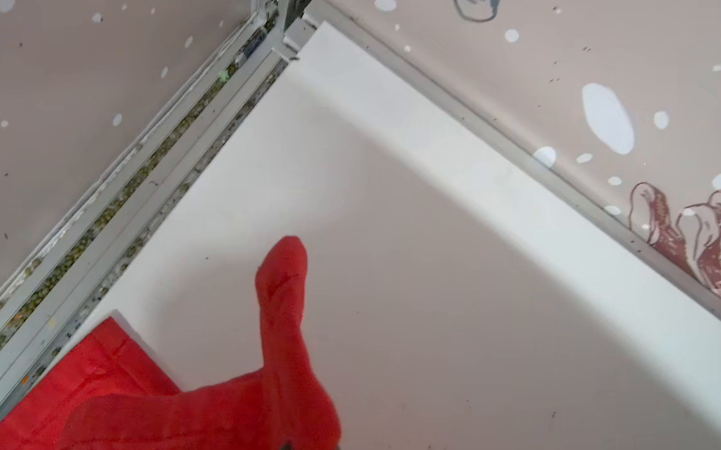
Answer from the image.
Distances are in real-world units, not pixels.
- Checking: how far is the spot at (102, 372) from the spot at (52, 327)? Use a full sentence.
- A string stretched from the spot at (102, 372) to the spot at (52, 327) would measure 4.7 centimeters.
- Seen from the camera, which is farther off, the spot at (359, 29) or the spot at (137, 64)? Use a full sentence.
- As for the spot at (359, 29) and the spot at (137, 64), the farther away is the spot at (359, 29).
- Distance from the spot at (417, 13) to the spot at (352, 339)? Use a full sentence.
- The distance separating the spot at (352, 339) and the spot at (417, 13) is roughly 24.3 centimeters.
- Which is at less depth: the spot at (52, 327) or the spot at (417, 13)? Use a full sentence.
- From the camera's viewpoint, the closer of the spot at (52, 327) and the spot at (417, 13) is the spot at (52, 327).
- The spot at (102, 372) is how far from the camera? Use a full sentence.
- From where the picture was taken, the spot at (102, 372) is about 24.2 centimeters away.
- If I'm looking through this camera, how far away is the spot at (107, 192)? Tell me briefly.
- The depth of the spot at (107, 192) is 31.2 centimeters.
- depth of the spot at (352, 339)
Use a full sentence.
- The camera is separated from the spot at (352, 339) by 29.6 centimeters.
